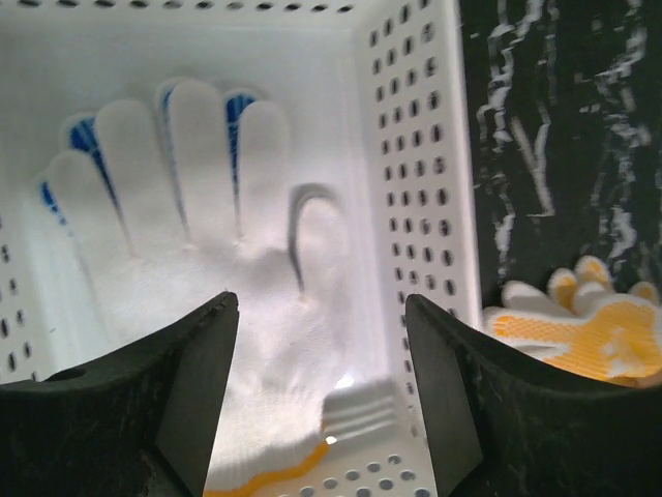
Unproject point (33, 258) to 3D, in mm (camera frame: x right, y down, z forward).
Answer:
(-144, 3, 199)

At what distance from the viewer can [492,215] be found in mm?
291

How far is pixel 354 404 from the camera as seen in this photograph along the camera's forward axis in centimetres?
26.8

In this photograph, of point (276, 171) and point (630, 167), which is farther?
point (630, 167)

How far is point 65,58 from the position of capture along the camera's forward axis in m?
0.195

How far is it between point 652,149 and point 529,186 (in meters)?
0.136

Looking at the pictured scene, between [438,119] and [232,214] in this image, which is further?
[232,214]

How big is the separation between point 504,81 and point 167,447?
0.302m

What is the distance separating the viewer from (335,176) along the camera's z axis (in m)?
0.246

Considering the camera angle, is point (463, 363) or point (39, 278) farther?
point (39, 278)

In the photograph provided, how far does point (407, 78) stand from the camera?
202 millimetres

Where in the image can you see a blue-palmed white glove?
(186, 259)

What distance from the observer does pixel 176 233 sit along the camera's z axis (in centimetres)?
20.4

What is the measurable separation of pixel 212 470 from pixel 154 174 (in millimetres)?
160

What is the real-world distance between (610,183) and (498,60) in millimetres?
144

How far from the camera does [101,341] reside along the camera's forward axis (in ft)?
0.698

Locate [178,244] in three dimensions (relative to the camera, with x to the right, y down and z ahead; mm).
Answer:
(-73, -4, 204)

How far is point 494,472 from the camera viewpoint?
0.073 meters
